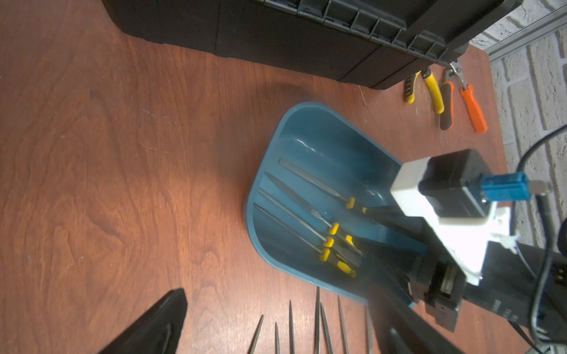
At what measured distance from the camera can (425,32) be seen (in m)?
0.216

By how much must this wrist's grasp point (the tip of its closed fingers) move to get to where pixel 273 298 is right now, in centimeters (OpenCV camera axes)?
(-0.8, 8.2, 14.2)

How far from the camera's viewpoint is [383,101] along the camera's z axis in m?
0.352

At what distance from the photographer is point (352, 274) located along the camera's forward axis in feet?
0.875

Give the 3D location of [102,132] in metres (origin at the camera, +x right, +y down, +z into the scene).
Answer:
(-0.171, -0.043, 0.190)

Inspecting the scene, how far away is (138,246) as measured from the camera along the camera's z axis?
19.2 cm

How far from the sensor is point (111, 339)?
6.95 inches

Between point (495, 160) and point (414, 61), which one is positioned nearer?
point (414, 61)

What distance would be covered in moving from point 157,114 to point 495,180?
0.291 meters

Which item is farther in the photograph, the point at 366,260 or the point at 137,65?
the point at 366,260

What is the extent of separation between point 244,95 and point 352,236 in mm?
232

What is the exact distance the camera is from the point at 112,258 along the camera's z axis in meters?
0.183

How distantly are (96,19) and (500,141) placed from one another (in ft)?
2.689

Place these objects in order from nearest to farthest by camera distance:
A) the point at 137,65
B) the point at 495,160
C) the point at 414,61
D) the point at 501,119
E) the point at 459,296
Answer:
the point at 459,296
the point at 137,65
the point at 414,61
the point at 495,160
the point at 501,119

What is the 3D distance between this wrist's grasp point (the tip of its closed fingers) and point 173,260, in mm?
154

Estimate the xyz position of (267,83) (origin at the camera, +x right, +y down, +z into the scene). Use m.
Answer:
(-0.017, -0.120, 0.264)

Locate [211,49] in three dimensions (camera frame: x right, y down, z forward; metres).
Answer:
(-0.079, -0.140, 0.227)

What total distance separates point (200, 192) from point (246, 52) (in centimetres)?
16.1

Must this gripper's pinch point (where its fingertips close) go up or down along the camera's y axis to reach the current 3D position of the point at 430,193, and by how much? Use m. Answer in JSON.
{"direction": "up", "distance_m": 0.042}

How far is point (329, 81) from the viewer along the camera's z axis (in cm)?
30.6

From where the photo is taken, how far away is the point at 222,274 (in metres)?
0.219

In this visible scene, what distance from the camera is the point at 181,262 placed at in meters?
0.204

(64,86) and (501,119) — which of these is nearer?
(64,86)

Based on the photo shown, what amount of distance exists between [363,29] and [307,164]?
0.150m

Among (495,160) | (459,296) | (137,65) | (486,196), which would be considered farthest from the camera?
(495,160)

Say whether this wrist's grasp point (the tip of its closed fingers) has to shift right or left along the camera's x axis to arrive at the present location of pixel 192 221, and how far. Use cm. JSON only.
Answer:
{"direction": "left", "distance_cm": 9.4}

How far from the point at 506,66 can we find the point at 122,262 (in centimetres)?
93.7
